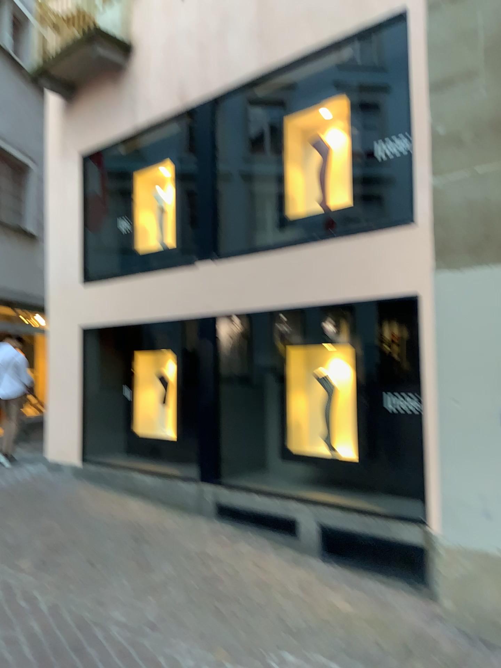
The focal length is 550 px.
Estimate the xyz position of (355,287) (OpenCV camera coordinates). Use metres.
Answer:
(0.85, -0.32, 4.45)

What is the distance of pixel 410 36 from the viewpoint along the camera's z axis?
4.25 meters

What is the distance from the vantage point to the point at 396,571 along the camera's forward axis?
4164 millimetres

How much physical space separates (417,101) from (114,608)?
4.20 metres

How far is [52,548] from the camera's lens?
4652 mm

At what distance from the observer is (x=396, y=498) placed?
14.8ft

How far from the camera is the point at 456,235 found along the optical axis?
382 cm

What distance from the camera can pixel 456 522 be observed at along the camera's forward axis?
12.0 feet

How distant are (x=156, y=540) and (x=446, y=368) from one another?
115 inches

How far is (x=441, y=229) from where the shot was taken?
3.87 meters

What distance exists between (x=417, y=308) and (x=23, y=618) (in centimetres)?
332

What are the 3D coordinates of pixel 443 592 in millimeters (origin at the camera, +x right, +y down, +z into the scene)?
(1295, 1772, 3697)

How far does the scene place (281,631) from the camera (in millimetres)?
3523

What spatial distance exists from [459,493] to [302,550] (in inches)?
61.4

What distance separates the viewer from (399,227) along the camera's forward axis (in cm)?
426

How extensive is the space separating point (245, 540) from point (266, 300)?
214cm

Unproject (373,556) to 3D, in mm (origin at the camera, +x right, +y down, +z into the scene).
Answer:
(956, 1771, 4285)
